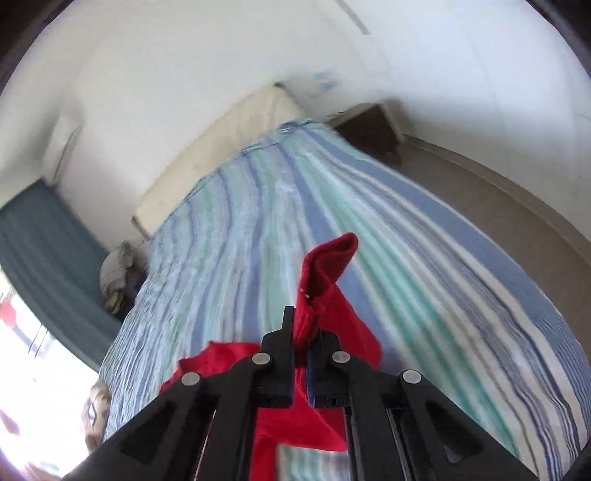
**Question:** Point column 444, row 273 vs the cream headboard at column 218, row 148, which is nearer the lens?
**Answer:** point column 444, row 273

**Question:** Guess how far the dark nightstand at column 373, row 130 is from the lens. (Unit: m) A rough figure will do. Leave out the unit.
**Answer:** 1.2

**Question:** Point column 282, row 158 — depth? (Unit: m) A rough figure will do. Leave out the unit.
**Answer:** 1.2

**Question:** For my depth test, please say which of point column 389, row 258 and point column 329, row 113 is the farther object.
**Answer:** point column 329, row 113

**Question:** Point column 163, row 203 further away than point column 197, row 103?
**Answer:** Yes

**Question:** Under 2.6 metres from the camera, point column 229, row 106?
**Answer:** Yes

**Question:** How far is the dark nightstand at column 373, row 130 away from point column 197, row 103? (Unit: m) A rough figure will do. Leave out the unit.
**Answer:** 1.3

